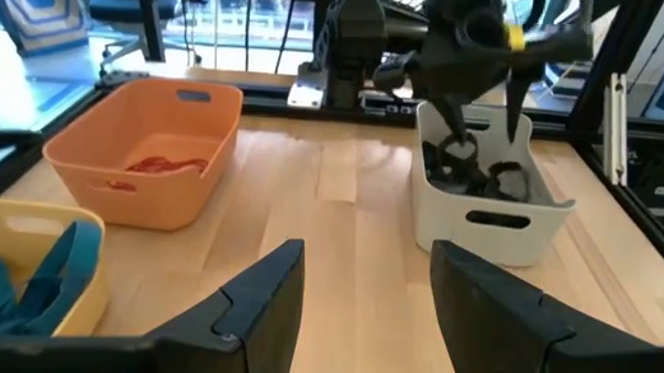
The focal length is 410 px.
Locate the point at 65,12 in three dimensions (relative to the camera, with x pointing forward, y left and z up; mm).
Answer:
(2995, 1953, 1281)

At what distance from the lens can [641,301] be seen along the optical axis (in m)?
0.382

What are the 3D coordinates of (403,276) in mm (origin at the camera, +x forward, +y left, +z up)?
(387, -67, -85)

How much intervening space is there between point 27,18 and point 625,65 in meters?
3.600

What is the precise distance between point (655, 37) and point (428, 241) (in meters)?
3.406

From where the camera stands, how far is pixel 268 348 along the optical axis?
6.8 cm

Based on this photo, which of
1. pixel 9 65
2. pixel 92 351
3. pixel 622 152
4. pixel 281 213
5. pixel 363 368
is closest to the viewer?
pixel 92 351

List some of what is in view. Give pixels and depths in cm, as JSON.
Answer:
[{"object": "grey basket", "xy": [482, 209], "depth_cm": 36.2}]

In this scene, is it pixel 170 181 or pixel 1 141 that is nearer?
pixel 170 181

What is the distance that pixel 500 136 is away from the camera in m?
0.517

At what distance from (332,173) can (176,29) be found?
2511 millimetres

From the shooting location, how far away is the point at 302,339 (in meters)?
0.328

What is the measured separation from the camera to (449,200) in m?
0.364

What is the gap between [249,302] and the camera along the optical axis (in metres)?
0.068

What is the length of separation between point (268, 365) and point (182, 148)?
504 millimetres

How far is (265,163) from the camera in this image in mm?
525

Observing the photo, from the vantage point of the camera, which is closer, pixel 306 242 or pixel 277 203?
pixel 306 242

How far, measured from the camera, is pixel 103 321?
0.326 m
